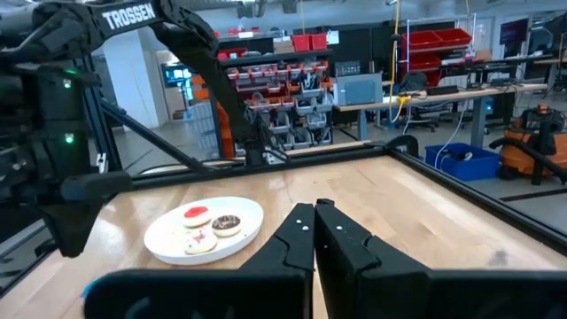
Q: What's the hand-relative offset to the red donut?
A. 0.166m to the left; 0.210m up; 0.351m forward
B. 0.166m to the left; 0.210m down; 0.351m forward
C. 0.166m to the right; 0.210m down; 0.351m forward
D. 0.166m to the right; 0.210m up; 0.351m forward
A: B
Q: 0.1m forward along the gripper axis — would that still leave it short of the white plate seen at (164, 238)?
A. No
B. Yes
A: B
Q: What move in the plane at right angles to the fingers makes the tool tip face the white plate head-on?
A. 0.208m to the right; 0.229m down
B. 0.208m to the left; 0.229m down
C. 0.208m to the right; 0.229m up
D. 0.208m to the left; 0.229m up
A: B
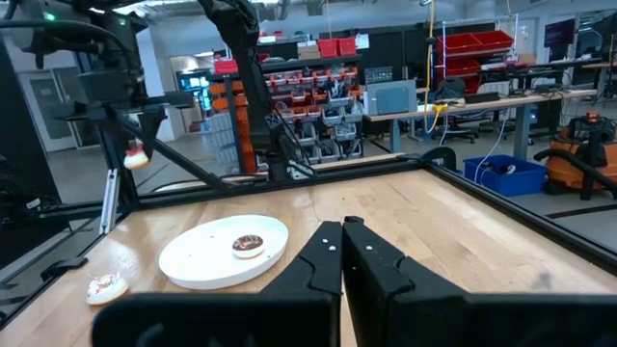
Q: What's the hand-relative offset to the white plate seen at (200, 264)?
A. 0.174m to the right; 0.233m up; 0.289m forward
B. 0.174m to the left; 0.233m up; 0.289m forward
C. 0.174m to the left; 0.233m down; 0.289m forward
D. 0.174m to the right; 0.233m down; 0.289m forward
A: C
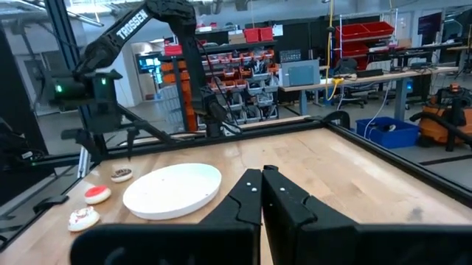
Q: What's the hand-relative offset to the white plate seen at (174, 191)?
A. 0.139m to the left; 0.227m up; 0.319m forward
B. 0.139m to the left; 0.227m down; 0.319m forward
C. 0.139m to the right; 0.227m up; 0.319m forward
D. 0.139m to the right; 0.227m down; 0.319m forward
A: B
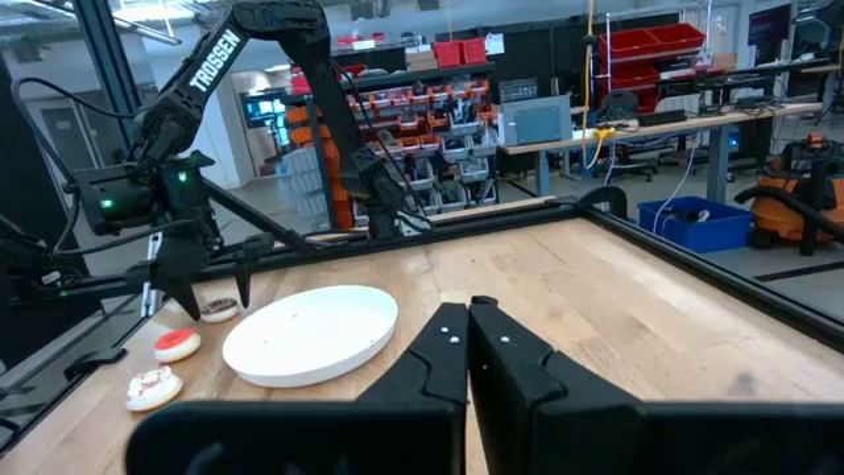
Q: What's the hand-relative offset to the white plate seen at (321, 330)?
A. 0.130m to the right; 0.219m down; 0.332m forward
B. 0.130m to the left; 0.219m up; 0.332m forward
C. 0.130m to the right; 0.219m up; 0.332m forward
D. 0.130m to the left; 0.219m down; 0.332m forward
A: D
